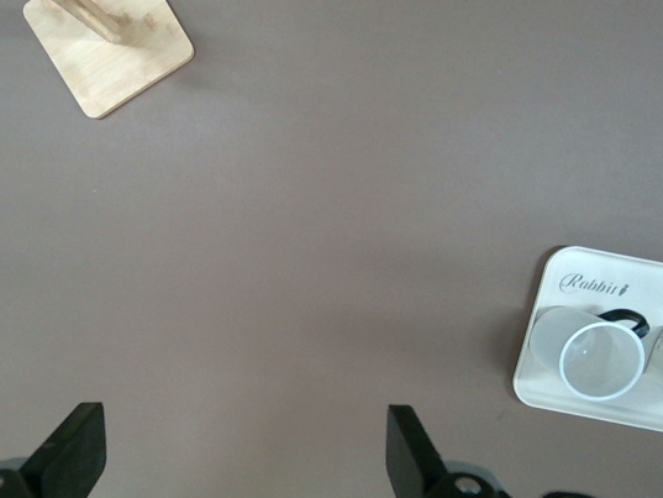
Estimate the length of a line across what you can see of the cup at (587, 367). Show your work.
Physical size ≈ 10.1 cm
Opposite edges: (586, 399), (590, 314)
Size in pixels = √((590 - 586)² + (399 - 314)²) = 85 px
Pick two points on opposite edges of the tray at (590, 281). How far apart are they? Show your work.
Physical size ≈ 22.5 cm
Opposite edges: (587, 417), (618, 254)
Size in pixels = √((618 - 587)² + (417 - 254)²) = 166 px
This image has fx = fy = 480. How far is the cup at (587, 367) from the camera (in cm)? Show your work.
Distance = focal length × physical size / size in pixels = 480 × 10.1 / 85 = 57.0 cm
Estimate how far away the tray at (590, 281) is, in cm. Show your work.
Distance = focal length × physical size / size in pixels = 480 × 22.5 / 166 = 65.1 cm
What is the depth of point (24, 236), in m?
0.642
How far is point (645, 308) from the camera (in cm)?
62.4
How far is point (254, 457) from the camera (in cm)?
67.6
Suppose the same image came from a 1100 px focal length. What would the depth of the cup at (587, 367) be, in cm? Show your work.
Distance = focal length × physical size / size in pixels = 1100 × 10.1 / 85 = 130.7 cm
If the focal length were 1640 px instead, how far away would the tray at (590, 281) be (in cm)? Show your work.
Distance = focal length × physical size / size in pixels = 1640 × 22.5 / 166 = 222.3 cm
